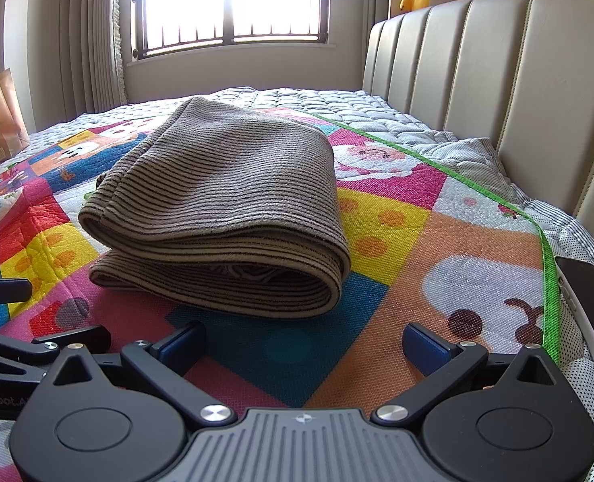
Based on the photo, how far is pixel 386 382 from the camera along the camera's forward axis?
0.121m

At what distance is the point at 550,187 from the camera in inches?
10.69

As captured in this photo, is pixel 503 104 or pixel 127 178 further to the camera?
pixel 503 104

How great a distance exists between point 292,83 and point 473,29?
163.4 cm

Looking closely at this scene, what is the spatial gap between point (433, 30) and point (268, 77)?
1.499m

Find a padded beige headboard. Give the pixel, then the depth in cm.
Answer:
[502,75], 33.3 cm

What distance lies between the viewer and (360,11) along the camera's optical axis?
58.83 inches

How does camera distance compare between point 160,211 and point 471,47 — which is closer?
point 160,211

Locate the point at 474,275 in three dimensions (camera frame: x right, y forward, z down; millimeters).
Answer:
(115, 171, 22)

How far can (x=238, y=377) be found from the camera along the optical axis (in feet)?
0.406

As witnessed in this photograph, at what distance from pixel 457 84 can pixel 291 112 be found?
0.340m

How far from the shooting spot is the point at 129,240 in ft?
0.493

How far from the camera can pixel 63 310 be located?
0.152 m

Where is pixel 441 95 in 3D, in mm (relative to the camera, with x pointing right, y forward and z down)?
(301, 528, -310)

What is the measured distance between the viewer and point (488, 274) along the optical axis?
16.8 centimetres

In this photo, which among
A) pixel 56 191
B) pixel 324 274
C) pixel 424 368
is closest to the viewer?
pixel 424 368

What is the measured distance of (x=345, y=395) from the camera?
0.385 feet

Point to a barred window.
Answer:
[231, 13]

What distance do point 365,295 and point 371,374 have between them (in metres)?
0.051
